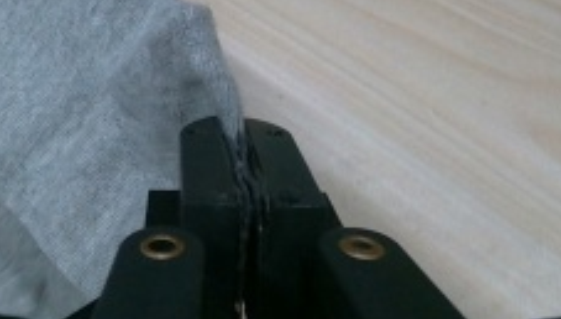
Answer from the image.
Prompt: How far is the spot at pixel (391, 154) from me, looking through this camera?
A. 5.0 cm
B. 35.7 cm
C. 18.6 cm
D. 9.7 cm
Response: C.

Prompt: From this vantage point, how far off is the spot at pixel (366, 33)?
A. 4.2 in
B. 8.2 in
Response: B.

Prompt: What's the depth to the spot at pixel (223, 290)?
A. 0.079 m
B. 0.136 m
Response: A.

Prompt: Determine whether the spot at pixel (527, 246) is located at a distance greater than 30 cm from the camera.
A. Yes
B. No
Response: B.

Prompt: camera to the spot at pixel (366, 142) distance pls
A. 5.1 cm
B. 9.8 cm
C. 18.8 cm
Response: C.

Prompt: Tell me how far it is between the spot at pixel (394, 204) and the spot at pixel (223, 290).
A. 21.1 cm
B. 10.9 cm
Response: B.

